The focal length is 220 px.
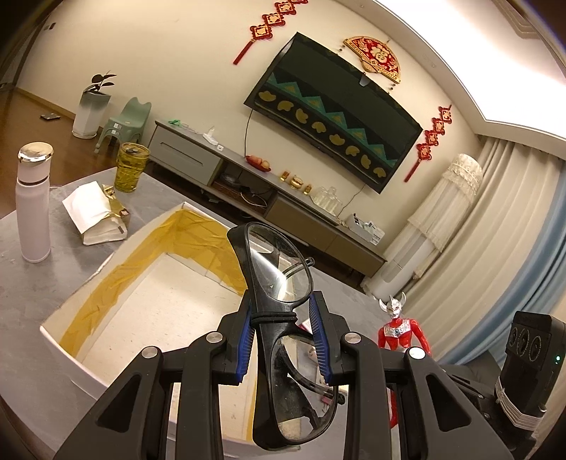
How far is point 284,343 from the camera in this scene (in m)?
0.097

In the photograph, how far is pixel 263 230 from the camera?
0.130 metres

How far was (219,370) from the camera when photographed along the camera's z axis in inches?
2.52

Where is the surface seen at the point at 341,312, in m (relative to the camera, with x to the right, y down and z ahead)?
(0.171, 0.208, 0.587)

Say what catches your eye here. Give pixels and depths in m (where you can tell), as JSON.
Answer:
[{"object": "white box", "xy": [106, 272], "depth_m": 0.170}, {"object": "pale bottle", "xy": [34, 202]}, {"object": "torn packet", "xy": [97, 212], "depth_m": 0.266}, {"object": "yellow glass", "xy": [131, 166]}]

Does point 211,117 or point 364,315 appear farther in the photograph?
point 211,117

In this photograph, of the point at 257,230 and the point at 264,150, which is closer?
the point at 257,230

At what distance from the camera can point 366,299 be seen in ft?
2.504

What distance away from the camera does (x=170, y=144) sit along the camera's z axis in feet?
4.430

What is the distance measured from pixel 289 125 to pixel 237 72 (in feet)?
2.207

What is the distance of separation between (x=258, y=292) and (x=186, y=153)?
1607mm

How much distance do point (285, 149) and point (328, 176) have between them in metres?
0.453

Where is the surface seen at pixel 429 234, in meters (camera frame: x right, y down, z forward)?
(1.321, -0.049, 1.640)

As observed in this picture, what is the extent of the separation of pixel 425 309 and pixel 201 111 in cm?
272.8

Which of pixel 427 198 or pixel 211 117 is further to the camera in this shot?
pixel 427 198

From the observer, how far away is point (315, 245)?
1.748 metres

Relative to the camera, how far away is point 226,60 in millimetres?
1324

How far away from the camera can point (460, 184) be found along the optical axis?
144.0 centimetres
